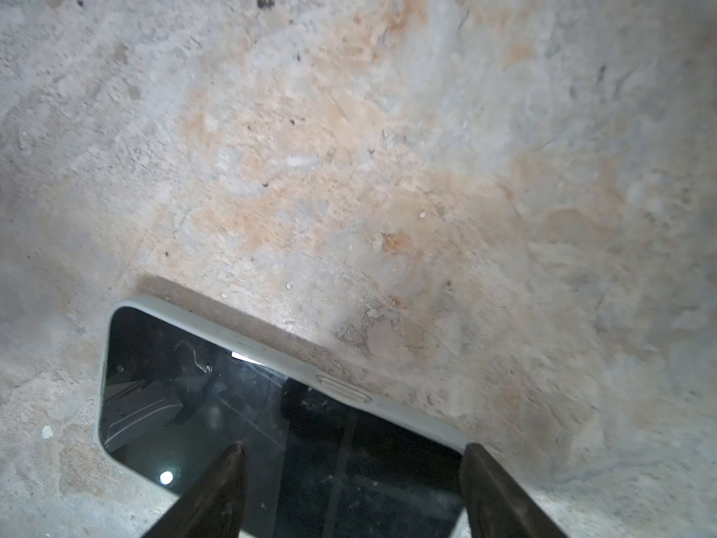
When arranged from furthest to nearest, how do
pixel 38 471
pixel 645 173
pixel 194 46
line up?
pixel 38 471
pixel 194 46
pixel 645 173

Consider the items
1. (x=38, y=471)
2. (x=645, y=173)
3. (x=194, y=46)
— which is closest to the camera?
(x=645, y=173)

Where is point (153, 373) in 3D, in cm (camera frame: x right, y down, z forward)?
(-8.2, 3.9, 11.5)

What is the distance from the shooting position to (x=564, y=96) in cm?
8.8

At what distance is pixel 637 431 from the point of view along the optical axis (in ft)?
0.301

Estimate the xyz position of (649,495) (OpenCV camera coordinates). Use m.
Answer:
(0.092, 0.066, 0.093)

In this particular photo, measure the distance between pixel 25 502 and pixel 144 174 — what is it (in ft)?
0.664

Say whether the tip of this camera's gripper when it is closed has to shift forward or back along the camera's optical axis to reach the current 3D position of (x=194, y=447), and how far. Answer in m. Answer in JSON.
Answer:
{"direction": "forward", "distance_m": 0.025}

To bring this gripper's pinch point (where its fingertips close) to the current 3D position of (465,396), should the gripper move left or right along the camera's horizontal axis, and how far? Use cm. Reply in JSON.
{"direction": "right", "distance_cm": 4.1}

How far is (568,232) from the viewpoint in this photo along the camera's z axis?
9.1cm

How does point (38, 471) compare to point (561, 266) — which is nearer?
point (561, 266)

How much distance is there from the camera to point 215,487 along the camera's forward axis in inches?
2.75

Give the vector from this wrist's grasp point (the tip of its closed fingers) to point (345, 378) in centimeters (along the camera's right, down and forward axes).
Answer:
(-0.1, -1.9, 2.0)

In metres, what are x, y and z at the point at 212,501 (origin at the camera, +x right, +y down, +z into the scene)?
(-0.034, 0.051, 0.066)

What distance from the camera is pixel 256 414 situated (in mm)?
108

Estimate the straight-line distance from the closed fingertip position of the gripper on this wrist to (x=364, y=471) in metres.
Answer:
0.017

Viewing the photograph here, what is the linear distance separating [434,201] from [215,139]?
0.080m

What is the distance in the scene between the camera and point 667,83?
0.272 feet

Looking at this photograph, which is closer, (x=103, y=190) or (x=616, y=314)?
(x=616, y=314)

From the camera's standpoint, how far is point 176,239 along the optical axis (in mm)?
119

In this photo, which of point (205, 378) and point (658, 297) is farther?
point (205, 378)

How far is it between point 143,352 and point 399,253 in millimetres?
105

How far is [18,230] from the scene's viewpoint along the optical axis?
0.136 meters

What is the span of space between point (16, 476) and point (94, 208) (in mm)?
165

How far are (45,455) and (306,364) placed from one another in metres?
0.168

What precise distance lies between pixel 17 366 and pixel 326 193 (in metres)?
0.187

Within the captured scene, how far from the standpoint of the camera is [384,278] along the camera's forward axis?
0.103 m
